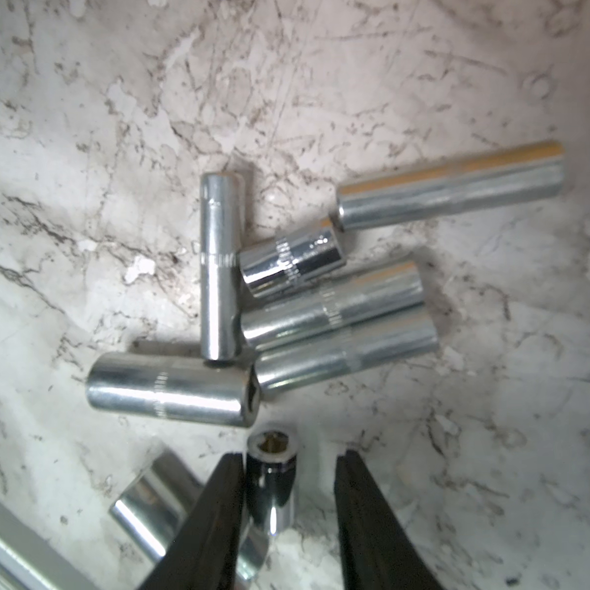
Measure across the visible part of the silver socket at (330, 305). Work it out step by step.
Actual size ~ 1.2 cm
Opposite edges: (324, 283), (338, 328)
Apparent size = sqrt((338 - 324)**2 + (328 - 283)**2) = 47 px
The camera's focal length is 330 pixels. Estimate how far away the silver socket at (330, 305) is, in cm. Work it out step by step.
Depth = focal length * actual size / apparent size = 330 * 1.2 / 47 = 8.4 cm
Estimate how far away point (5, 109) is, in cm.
10.7
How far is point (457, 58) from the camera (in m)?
0.081
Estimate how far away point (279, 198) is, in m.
0.094
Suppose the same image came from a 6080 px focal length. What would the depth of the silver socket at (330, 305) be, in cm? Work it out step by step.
Depth = focal length * actual size / apparent size = 6080 * 1.2 / 47 = 155.2 cm
